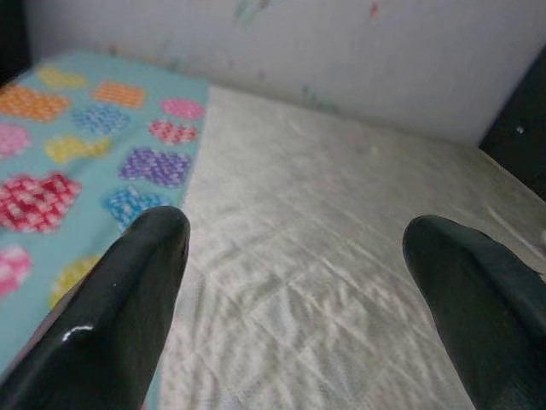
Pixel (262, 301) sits 53.7 cm from the camera.
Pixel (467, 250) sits 7.6 cm from the camera.
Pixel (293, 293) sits 56.7 cm from the camera.
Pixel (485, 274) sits 6.9 cm from the camera.
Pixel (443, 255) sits 8.4 cm from the camera.
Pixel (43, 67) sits 95.0 cm from the camera.
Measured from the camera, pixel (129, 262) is 7.0 cm away.
